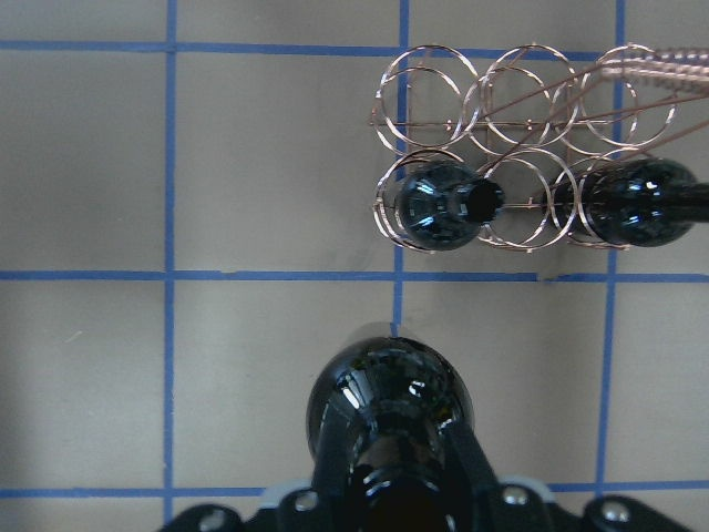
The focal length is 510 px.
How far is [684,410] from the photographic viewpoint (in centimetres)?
59.5

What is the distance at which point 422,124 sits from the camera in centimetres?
55.0

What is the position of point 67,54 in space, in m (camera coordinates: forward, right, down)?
(0.528, -0.305, -0.216)

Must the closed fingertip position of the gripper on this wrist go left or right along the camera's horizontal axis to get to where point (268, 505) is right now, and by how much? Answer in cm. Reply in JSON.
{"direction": "left", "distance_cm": 3.1}

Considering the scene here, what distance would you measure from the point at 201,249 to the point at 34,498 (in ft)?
1.082

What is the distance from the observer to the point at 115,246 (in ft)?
1.786

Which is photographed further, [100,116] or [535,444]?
[535,444]

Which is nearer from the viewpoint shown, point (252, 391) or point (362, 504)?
point (362, 504)

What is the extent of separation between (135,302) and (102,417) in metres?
0.132

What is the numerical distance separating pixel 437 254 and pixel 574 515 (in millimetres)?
467

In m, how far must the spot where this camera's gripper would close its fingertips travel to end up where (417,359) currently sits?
0.062

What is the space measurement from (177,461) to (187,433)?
1.31 inches

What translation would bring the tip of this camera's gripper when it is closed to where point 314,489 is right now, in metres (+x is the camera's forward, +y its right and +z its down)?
(-0.043, -0.022, -0.008)

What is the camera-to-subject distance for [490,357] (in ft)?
1.893

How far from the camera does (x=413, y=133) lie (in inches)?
21.80

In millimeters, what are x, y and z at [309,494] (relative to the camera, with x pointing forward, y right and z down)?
(114, -12, 52)

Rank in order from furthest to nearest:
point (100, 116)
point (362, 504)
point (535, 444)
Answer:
point (535, 444), point (100, 116), point (362, 504)

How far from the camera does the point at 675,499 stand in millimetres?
596

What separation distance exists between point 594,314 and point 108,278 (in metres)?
0.536

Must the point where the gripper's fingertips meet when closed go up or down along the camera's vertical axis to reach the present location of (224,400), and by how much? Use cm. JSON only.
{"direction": "down", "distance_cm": 9.2}

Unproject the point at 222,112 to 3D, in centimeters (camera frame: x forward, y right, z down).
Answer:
(54.1, -14.7, -15.9)

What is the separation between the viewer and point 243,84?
0.541m

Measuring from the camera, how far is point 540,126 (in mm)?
558

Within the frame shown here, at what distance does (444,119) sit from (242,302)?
0.296m

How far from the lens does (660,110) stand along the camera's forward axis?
1.870ft

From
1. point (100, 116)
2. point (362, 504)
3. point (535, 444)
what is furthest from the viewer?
point (535, 444)

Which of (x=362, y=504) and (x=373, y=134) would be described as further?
(x=373, y=134)
